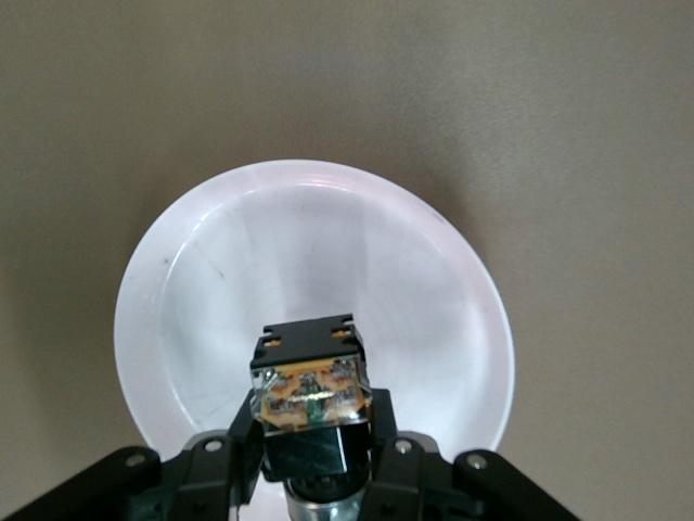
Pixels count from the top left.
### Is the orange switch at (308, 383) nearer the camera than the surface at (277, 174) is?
yes

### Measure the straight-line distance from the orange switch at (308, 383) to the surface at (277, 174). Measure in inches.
3.7 in

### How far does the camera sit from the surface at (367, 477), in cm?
13.4 cm

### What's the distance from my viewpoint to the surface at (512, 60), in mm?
170 mm

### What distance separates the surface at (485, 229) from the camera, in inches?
7.3 in

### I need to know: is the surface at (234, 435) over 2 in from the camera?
yes

